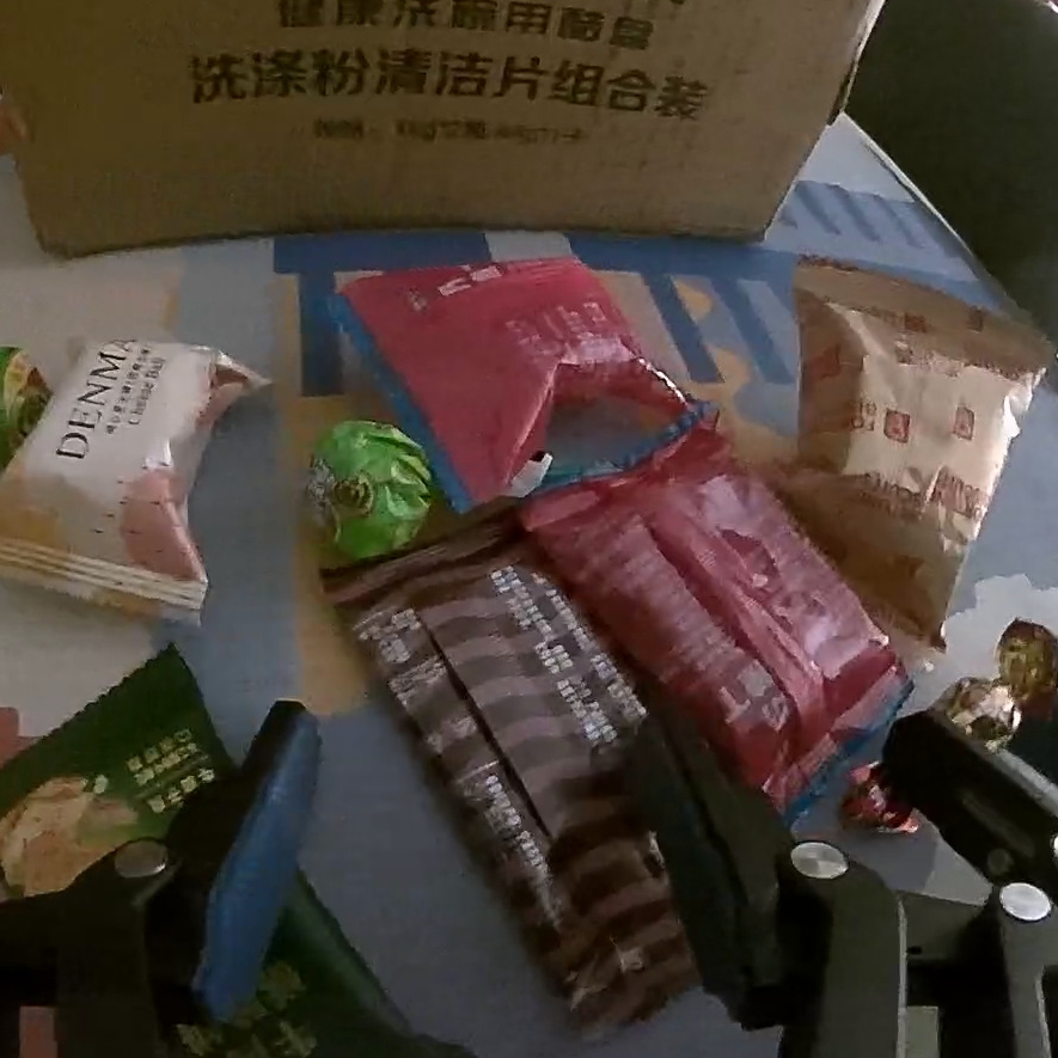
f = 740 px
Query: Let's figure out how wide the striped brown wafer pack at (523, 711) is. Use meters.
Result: 0.036 meters
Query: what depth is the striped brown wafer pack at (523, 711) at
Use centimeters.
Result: 12.4 centimeters
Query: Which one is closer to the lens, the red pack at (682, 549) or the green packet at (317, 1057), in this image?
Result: the green packet
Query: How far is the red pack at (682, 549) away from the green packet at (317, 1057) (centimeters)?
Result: 10.9 centimeters
